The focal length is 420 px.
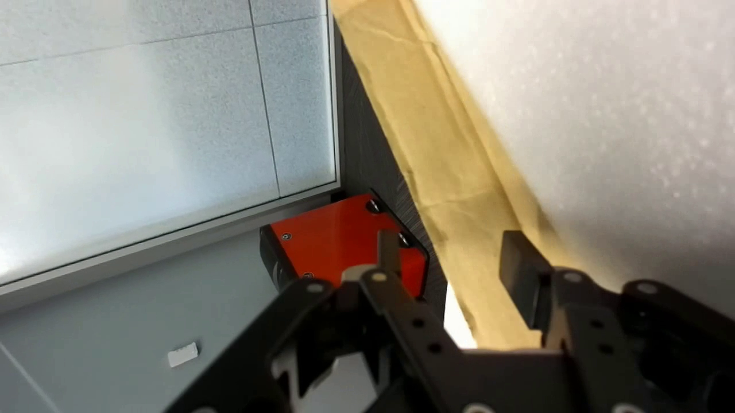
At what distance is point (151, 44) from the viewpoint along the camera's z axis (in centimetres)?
176.3

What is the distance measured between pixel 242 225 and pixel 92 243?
77.3 centimetres

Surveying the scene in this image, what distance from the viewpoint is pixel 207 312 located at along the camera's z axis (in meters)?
2.146

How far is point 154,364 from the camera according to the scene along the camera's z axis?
76.07 inches

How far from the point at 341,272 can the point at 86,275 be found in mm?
1395

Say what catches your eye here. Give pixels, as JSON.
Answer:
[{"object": "foam", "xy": [620, 132]}]

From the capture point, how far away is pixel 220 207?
8.222 feet

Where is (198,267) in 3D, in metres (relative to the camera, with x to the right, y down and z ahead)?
(-0.967, 0.336, 2.376)

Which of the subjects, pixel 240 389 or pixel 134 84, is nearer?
pixel 240 389

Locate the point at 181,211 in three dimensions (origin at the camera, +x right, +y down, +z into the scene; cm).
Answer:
(-106.6, 1.8, 238.0)

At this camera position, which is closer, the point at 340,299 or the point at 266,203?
the point at 340,299

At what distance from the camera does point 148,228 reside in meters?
2.333

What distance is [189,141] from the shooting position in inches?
84.08

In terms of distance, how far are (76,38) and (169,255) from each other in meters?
1.223

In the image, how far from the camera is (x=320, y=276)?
75.53 inches

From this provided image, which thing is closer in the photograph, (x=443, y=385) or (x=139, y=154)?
(x=443, y=385)

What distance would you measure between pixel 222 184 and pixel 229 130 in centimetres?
35.2

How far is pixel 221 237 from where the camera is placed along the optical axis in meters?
2.538
